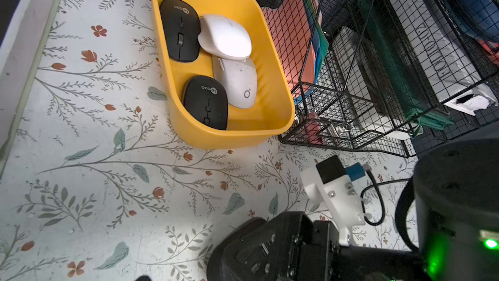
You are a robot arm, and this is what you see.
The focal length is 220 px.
Operator: teleop here, will the white mouse at pixel <224, 38> fit between the pads at 3 centimetres open? Reply YES or NO.
Robot: NO
Operator: What's the length of the vector from the white mouse at pixel <224, 38> to the black mouse at pixel <178, 16>? (in centimetres)
Robot: Best guess: 7.5 centimetres.
